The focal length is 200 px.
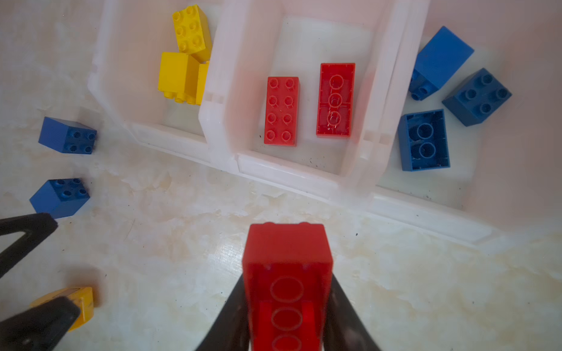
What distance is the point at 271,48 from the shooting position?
0.206 meters

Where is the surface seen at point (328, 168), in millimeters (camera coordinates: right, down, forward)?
(51, -7, 215)

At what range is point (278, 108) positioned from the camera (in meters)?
0.202

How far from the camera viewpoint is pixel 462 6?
0.149m

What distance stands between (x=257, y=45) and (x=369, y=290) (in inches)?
9.77

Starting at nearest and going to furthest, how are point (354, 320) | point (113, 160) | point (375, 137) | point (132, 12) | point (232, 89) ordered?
point (354, 320), point (375, 137), point (232, 89), point (132, 12), point (113, 160)

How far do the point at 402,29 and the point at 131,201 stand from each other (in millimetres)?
329

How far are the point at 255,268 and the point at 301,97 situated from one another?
0.602ft

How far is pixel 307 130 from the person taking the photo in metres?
0.216

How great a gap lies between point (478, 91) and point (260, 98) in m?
0.196

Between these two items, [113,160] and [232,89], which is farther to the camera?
[113,160]

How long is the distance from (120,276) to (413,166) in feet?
1.210

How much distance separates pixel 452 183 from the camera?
7.57 inches

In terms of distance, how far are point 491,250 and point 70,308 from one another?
281 mm

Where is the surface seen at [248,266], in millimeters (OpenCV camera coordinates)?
(-11, 28, 70)

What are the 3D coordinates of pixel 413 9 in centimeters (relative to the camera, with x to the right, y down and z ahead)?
(8.5, -10.0, 12.4)

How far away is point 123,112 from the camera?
0.204 metres

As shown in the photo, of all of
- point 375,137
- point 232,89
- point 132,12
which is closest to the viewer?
point 375,137

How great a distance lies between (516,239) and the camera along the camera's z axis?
14.5cm

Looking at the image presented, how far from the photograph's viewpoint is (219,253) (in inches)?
9.71

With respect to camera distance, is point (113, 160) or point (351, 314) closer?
point (351, 314)

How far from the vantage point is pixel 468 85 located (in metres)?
0.169

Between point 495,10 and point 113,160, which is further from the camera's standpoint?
point 113,160
